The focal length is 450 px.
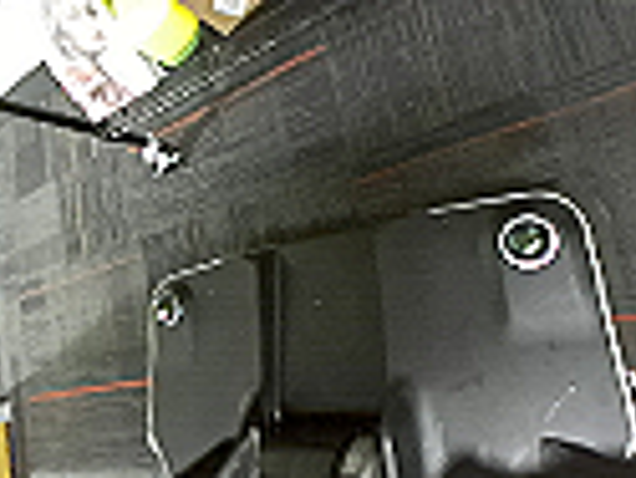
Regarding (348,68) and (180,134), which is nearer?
(348,68)

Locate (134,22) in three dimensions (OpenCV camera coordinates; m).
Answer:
(-0.277, -0.328, 0.676)

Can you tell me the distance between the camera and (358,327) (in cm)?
57.0

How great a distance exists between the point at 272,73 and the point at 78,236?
765mm

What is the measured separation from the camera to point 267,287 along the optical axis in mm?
660

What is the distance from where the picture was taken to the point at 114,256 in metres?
1.214

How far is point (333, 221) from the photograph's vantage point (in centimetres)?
88.5

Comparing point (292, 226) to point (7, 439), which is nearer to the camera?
point (292, 226)

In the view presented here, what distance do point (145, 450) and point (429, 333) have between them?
3.158 feet

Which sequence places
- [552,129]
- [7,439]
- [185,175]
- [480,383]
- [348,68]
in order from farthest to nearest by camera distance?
[7,439], [185,175], [348,68], [552,129], [480,383]

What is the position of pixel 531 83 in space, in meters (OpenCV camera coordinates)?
(0.344, -0.250, 0.709)

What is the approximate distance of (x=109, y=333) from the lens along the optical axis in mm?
1219

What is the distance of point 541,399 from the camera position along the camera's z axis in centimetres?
41.9

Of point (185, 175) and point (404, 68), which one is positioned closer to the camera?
point (404, 68)

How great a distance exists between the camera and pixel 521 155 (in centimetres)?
71.3

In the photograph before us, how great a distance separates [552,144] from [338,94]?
40.6 centimetres

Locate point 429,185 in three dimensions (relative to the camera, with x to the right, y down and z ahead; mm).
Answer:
(200, -95, 789)

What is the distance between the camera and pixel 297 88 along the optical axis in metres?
0.937

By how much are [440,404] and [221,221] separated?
0.698 metres

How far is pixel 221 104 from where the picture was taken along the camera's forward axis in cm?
103.8

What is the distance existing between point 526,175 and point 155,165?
0.816 m

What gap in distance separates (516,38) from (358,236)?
0.438m

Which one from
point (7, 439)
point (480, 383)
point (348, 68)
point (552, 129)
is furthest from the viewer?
point (7, 439)
